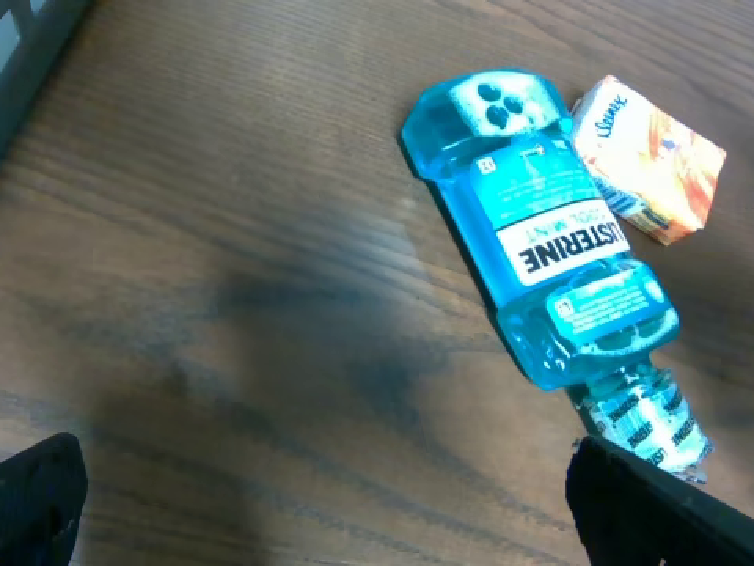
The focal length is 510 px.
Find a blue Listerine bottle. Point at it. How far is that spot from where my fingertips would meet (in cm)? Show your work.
Where the fingertips would meet: at (317, 464), depth ≈ 9.5 cm
Blue Listerine bottle: at (586, 312), depth ≈ 18.9 cm
Ahead = object depth - fingertip depth = 18.9 - 9.5 = 9.4 cm
Right of the fingertips ≈ 9.9 cm
Down from the fingertips ≈ -2.3 cm
Distance = sqrt(ahead^2 + right^2 + down^2) = sqrt(9.4^2 + 9.9^2 + (-2.3)^2) = 13.8 cm
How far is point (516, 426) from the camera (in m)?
0.205
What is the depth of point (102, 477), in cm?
16.8
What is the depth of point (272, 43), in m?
0.247
